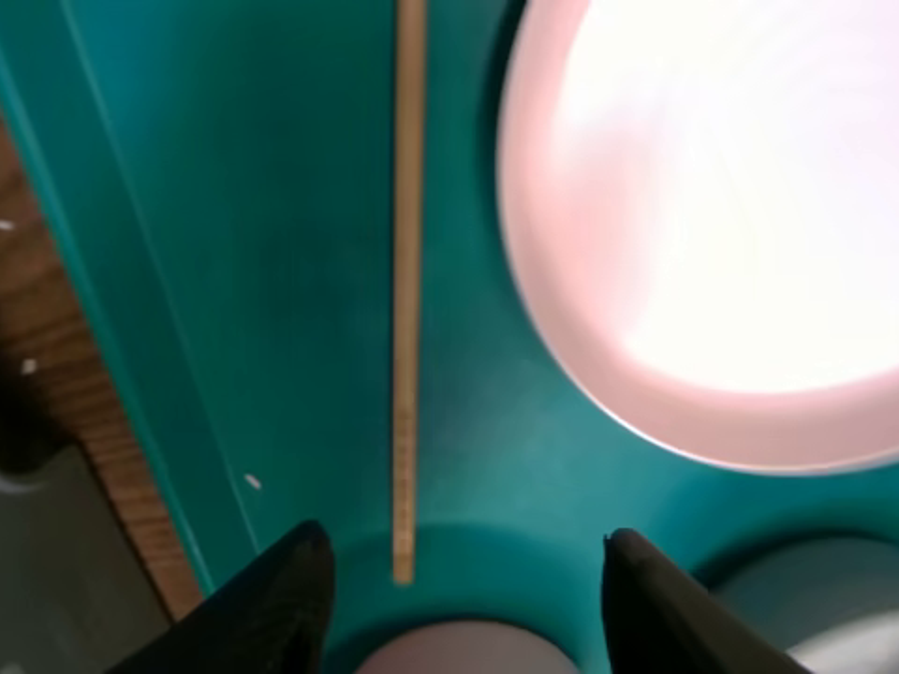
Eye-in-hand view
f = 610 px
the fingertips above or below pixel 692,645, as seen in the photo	above
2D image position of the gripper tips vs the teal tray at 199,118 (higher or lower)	lower
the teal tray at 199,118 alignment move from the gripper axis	left: 6.8cm / up: 5.5cm
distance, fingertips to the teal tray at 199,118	12.7cm
